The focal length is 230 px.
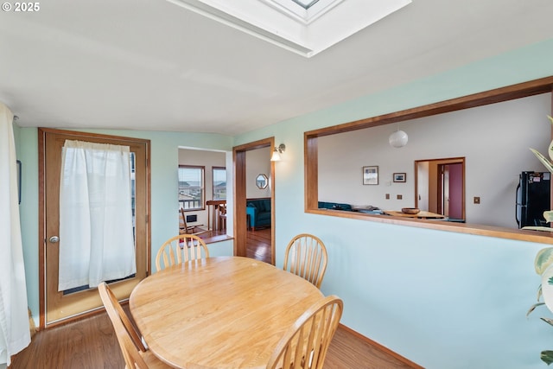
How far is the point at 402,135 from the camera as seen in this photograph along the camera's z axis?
11.6ft

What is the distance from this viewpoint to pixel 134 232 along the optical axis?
2.89 metres

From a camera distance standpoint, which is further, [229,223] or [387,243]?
[229,223]

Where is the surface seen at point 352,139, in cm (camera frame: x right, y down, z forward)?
(193, -115, 585)

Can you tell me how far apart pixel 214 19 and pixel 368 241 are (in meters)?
2.04

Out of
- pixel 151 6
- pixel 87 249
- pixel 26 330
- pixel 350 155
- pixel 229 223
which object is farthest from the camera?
pixel 350 155

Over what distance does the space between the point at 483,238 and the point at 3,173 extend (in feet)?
10.9

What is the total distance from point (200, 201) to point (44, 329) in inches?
186

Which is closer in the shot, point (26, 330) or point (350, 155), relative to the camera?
point (26, 330)

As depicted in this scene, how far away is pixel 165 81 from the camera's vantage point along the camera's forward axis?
1.59 meters

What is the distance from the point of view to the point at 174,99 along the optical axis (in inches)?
76.3

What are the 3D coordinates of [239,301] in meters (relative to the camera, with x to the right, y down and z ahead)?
(-0.23, 0.72, 1.42)

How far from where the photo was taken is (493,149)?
389 centimetres

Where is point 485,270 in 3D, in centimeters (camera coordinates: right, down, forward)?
(138, 57, 151)

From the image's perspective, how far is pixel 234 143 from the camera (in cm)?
382

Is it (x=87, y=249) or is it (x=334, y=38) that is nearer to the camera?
(x=334, y=38)

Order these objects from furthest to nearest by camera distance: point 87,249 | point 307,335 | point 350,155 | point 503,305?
point 350,155 → point 87,249 → point 503,305 → point 307,335

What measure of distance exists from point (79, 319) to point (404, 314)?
10.9 ft

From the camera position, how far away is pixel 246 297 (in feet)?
4.80

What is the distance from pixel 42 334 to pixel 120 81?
259 cm

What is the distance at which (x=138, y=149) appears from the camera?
9.62 ft

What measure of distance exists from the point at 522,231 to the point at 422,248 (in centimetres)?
58

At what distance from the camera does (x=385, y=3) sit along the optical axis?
1.03m
